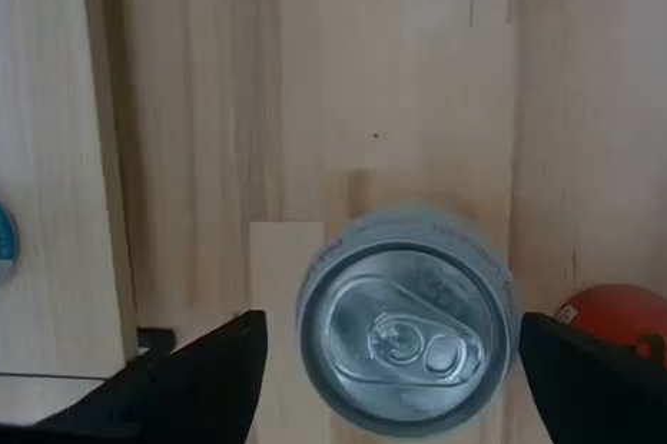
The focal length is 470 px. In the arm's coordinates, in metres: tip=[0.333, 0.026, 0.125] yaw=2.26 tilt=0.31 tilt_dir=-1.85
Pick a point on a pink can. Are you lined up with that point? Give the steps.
Pink can: pixel (407, 321)
Spot straight below the gripper: (403, 325)
Offset right in the picture ≈ 0.001 m
Offset up in the picture ≈ 0.001 m
Picture right, in the arm's axes = (cos(yaw), sin(yaw)) = (cos(2.26), sin(2.26)) = (-0.636, 0.772)
Picture up, in the arm's axes = (-sin(yaw), cos(yaw)) = (-0.772, -0.636)
Move = offset right × picture right + offset up × picture up = 0.001 × (-0.636, 0.772) + 0.001 × (-0.772, -0.636) = (-0.001, 0.000) m
Target = tip + move = (0.333, 0.026) + (-0.001, 0.000) = (0.332, 0.026) m
Length of the move = √((-0.001)² + 0.000²) = 0.001 m
Lined up (within 0.02 m)? 0.001 < 0.02, so yes
